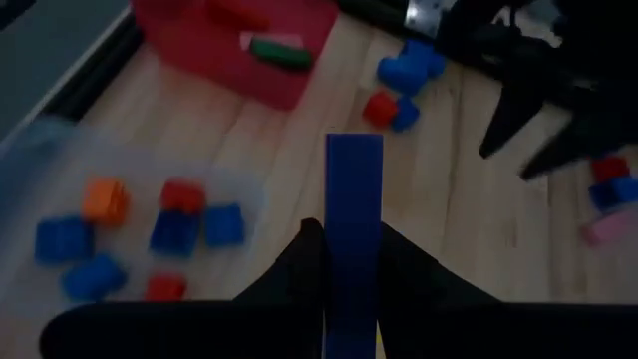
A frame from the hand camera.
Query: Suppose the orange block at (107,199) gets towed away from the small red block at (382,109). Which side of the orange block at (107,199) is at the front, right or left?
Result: left
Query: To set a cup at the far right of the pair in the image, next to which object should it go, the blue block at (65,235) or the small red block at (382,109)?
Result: the small red block
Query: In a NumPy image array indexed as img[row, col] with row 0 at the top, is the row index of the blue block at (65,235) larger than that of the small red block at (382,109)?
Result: yes
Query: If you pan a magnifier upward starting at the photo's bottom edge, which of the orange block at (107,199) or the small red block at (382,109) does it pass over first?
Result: the orange block
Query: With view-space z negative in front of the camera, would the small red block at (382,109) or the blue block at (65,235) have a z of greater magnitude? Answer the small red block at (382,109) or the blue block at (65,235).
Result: the small red block
